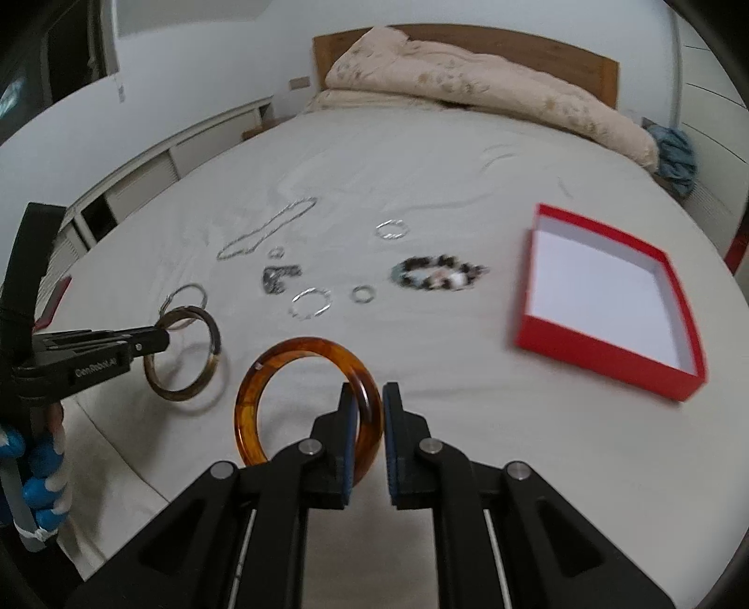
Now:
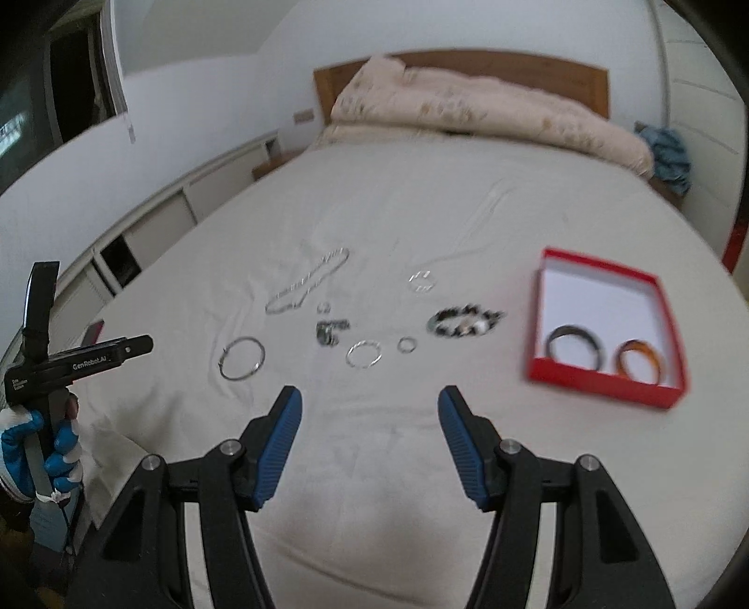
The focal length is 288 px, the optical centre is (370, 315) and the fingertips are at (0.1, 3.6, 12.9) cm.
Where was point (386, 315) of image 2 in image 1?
[344, 262]
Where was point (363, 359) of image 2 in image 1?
[308, 309]
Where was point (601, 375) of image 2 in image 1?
[607, 346]
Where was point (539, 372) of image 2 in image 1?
[527, 337]
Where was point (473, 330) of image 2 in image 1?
[447, 283]
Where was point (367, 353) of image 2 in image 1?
[314, 302]
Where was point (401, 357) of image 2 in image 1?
[354, 308]
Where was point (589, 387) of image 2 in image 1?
[588, 363]
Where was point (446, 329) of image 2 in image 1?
[413, 279]
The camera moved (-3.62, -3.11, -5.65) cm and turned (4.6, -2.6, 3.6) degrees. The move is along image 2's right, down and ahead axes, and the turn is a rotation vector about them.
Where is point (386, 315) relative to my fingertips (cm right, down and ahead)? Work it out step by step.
Same point in image 1: (344, 262)
Lens distortion: small
Corrected for the turn = (344, 262) rotated by (-4.6, 2.6, -3.6) degrees = (355, 287)
Disparity in x = 355 − 386 = -31 px
Pixels from centre = 355 − 370 = -15 px
Depth = (focal length × move right − pixels from centre × move ahead) / disparity = (288 × (-3.62) − (-15) × (-5.65)) / (-31) = (-1042.56 − 84.75) / (-31) = -1127.31 / (-31) = 36.4 cm
Right of the camera = (x − centre x) × depth / focal length = (386 − 370) × 36.4 / 288 = 2.0 cm
Down from the camera = (y − centre y) × depth / focal length = (315 − 315) × 36.4 / 288 = 0.0 cm
From the fingertips = (right, down, depth) − fingertips = (2.0, 0.0, 36.4) − (0.1, 3.6, 12.9) = (1.9, -3.6, 23.5) cm
Between the fingers? no
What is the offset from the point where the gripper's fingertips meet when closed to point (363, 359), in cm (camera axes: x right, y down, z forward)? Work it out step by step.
Same point in image 1: (308, 309)
Lens distortion: small
Corrected for the turn = (308, 309) rotated by (-4.6, 2.6, -3.6) degrees = (322, 336)
Disparity in x = 322 − 363 = -41 px
Pixels from centre = 322 − 370 = -48 px
Depth = (focal length × move right − pixels from centre × move ahead) / disparity = (288 × (-3.62) − (-48) × (-5.65)) / (-41) = (-1042.56 − 271.2) / (-41) = -1313.76 / (-41) = 32.0 cm
Right of the camera = (x − centre x) × depth / focal length = (363 − 370) × 32.0 / 288 = -0.8 cm
Down from the camera = (y − centre y) × depth / focal length = (359 − 315) × 32.0 / 288 = 4.9 cm
From the fingertips = (right, down, depth) − fingertips = (-0.8, 4.9, 32.0) − (0.1, 3.6, 12.9) = (-0.9, 1.3, 19.1) cm
Between the fingers? no
